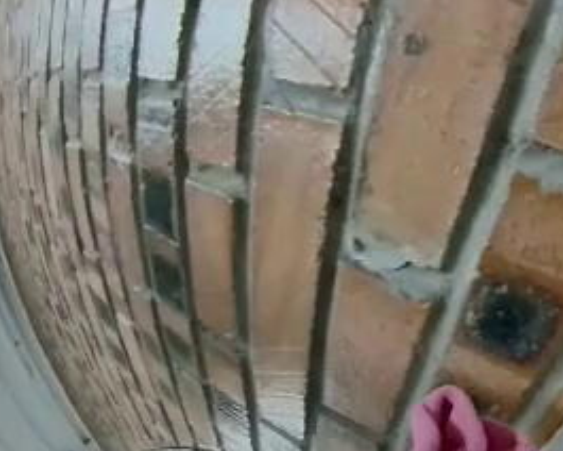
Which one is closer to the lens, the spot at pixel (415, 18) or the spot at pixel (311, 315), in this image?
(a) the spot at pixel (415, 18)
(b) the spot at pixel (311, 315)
a
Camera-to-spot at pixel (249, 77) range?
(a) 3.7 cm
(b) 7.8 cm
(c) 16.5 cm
c
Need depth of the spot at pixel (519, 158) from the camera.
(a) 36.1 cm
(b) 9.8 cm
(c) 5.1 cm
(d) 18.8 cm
b
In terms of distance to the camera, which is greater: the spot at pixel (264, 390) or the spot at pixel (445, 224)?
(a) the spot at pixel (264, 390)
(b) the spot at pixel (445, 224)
a
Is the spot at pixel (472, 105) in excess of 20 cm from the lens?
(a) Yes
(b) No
b
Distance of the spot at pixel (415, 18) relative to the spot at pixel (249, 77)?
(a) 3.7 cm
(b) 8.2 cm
b
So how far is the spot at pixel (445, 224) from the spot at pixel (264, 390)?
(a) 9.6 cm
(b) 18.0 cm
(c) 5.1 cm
b
